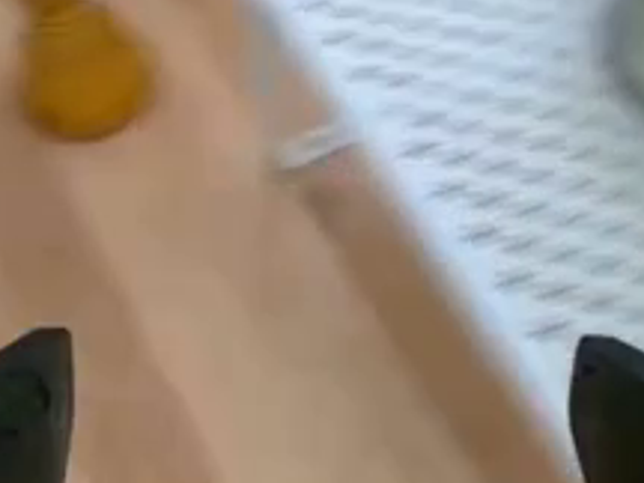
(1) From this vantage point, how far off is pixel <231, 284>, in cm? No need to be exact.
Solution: 42
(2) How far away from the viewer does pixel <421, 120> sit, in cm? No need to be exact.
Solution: 29
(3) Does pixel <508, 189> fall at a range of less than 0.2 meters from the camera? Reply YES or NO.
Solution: NO
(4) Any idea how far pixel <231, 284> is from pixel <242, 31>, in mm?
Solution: 138
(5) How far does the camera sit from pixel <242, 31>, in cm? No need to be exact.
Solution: 48
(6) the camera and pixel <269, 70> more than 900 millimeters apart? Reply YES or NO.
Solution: NO
